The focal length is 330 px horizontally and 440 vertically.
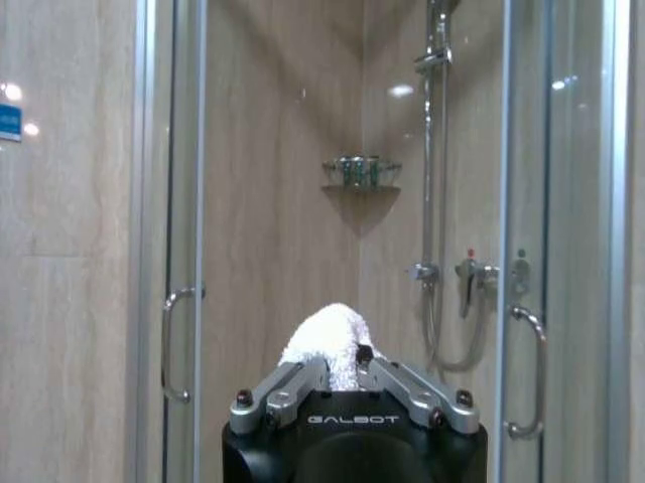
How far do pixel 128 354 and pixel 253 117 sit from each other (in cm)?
67.3

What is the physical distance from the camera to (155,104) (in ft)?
2.986

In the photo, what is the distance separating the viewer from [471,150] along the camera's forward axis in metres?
1.008

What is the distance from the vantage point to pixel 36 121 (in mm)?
810

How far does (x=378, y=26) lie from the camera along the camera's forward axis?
1.353 meters

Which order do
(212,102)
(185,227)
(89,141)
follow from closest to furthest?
(185,227)
(89,141)
(212,102)

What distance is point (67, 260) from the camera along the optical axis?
2.749 ft

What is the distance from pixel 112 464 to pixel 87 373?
0.662ft

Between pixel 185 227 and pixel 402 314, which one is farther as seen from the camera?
pixel 402 314

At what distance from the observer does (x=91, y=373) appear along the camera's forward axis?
2.837 ft

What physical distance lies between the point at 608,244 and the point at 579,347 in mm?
175

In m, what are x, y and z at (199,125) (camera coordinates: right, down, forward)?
(-0.218, -0.157, 0.578)

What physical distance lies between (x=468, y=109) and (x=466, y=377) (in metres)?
0.620

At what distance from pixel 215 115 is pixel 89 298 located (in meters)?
0.534

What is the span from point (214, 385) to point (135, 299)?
31.9cm

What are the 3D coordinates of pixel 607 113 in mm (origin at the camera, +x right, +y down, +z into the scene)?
(584, -201, 671)

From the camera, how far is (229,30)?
108.3cm

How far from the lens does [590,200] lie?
691 millimetres

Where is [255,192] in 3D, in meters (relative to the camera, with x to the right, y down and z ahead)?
(-0.235, -0.135, 1.144)

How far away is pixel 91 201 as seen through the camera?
2.848 ft

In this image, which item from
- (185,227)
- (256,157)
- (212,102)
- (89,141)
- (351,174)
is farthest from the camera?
(351,174)

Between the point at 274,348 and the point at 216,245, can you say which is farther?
the point at 274,348

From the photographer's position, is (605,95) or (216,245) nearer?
(605,95)
